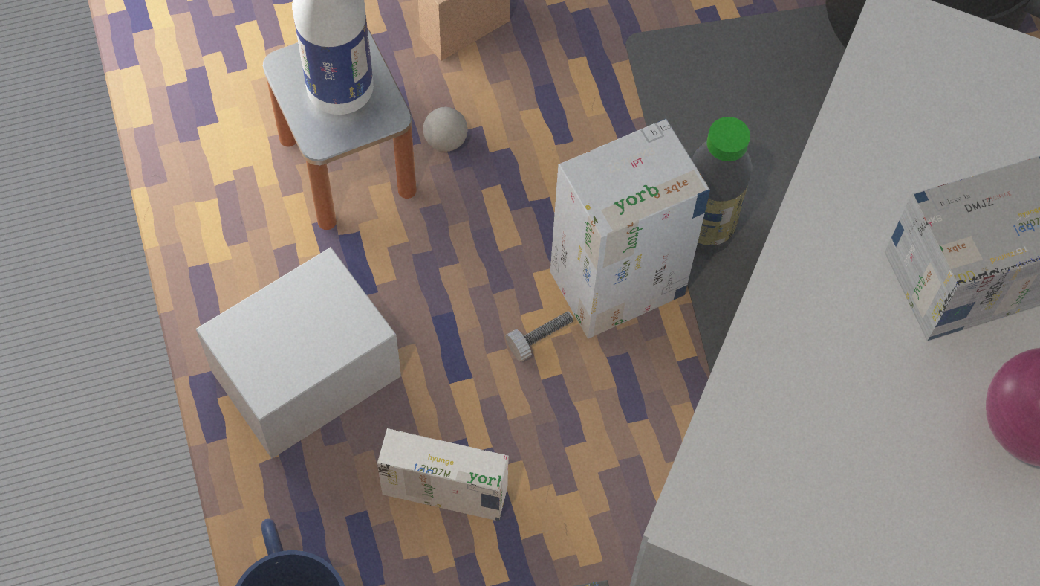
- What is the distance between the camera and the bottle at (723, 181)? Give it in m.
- 1.26 meters
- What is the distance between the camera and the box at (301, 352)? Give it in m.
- 1.23 meters
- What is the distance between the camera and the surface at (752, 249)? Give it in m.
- 1.36 meters
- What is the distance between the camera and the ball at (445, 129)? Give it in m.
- 1.36 meters
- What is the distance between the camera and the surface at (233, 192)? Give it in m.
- 1.37 meters
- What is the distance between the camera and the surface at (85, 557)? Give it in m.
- 1.94 meters
